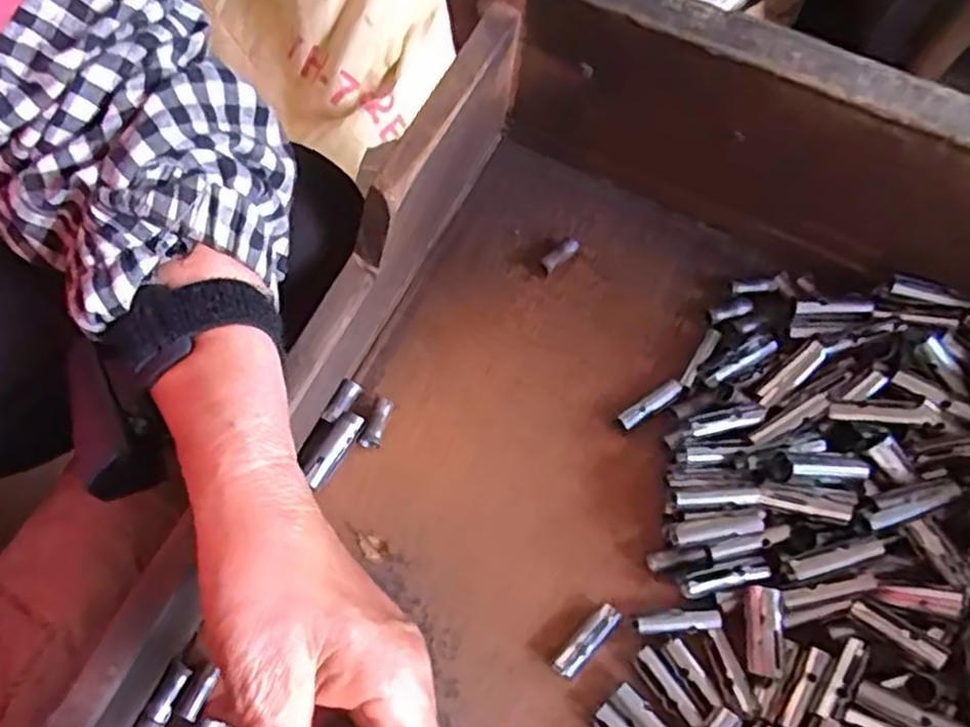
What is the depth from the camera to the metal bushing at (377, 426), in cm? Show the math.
Edges: (389, 399), (364, 448)
Physical span across the line of sight ≈ 2.7 cm
Apparent span = sqrt((389 - 364)^2 + (448 - 399)^2) = 55 px
Focal length ≈ 750 px
Depth = focal length * physical span / apparent span = 750 * 2.7 / 55 = 36.8 cm
